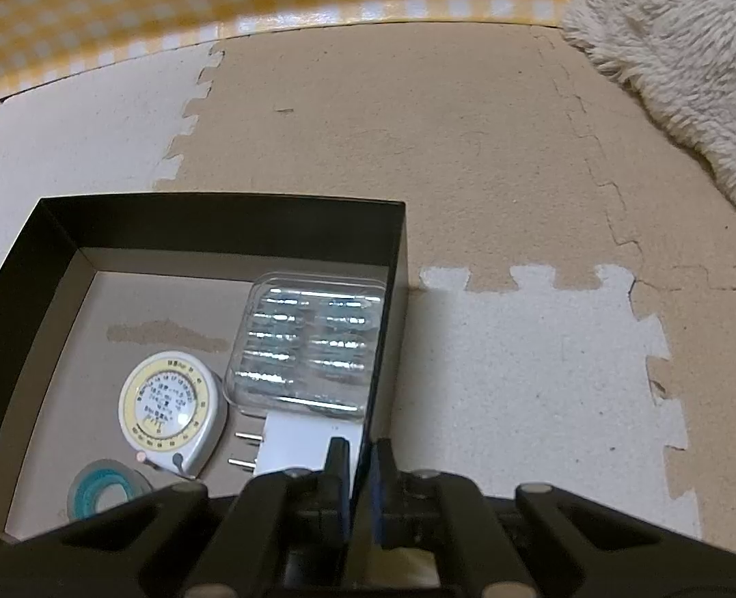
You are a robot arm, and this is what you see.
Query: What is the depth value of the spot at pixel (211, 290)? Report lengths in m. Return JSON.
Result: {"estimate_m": 0.267}
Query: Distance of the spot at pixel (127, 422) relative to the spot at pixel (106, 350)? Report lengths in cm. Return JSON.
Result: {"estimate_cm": 6.1}
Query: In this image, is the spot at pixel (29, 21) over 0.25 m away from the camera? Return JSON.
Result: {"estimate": true}
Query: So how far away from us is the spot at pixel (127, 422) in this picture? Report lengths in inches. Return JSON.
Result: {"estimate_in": 8.4}
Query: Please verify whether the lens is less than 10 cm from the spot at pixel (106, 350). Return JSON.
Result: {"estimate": false}
